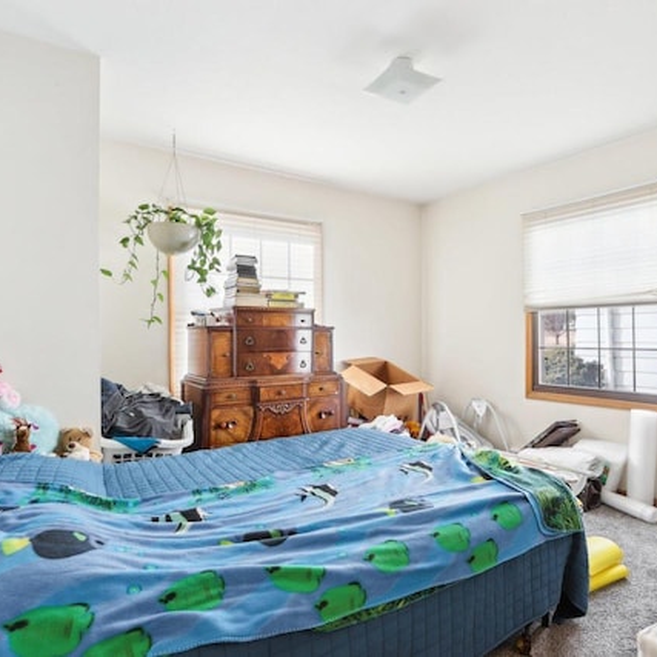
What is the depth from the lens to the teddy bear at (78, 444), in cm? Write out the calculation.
Edges: (54, 450), (102, 456)
True span across the line of sight ≈ 22.4 cm
Apparent span = √((102 - 54)² + (456 - 450)²) = 48 px
Focal length ≈ 450 px
Distance from the camera = focal length · true span / apparent span = 450 · 22.4 / 48 = 210.0 cm
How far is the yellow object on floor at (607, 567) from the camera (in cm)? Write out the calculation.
Edges: (595, 535), (595, 592)
True span across the line of sight ≈ 26.4 cm
Apparent span = 592 - 535 = 57 px
Distance from the camera = focal length · true span / apparent span = 450 · 26.4 / 57 = 208.4 cm
